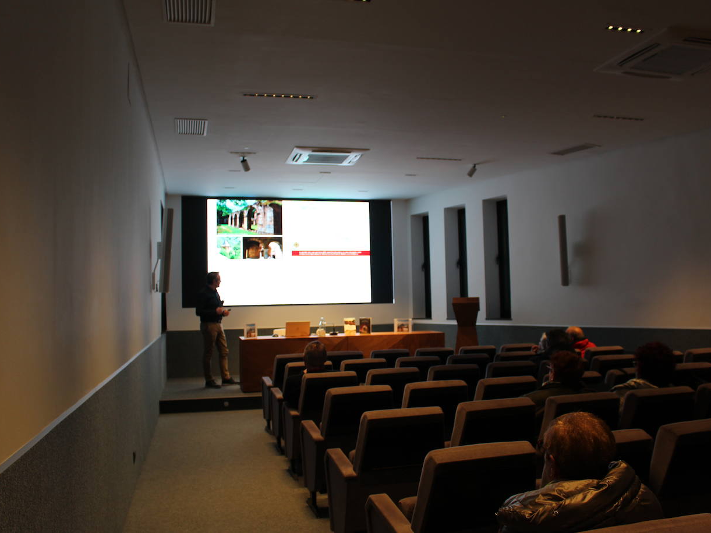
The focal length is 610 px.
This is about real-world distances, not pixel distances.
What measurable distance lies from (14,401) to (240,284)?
33.5 feet

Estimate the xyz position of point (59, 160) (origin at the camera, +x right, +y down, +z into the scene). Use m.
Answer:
(-1.07, -0.39, 2.27)

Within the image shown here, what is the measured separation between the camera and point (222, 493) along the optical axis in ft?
15.3

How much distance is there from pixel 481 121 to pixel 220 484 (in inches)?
187

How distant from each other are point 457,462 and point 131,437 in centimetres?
319

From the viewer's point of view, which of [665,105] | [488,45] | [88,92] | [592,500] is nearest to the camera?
[592,500]

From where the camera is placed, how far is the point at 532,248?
33.9 ft

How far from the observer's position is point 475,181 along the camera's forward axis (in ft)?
37.0

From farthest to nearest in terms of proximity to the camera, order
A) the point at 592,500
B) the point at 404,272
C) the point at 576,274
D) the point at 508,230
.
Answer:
1. the point at 404,272
2. the point at 508,230
3. the point at 576,274
4. the point at 592,500

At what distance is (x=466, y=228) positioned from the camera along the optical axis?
11709 millimetres

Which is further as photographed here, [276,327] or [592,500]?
[276,327]

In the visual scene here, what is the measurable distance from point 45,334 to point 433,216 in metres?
11.0

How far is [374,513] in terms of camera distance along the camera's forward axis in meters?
2.52

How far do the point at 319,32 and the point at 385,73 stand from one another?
3.39 feet

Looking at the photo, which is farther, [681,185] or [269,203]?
[269,203]

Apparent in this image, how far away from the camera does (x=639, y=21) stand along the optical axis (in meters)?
4.41

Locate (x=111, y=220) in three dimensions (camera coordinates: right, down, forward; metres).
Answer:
(-1.44, -0.27, 3.66)

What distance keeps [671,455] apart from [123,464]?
321cm

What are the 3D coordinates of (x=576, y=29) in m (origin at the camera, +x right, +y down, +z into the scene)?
(1.64, -1.77, 4.53)

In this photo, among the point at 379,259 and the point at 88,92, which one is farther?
the point at 379,259

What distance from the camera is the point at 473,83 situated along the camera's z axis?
18.7 feet

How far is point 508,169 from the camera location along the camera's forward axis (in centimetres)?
1013

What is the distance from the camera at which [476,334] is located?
32.7ft
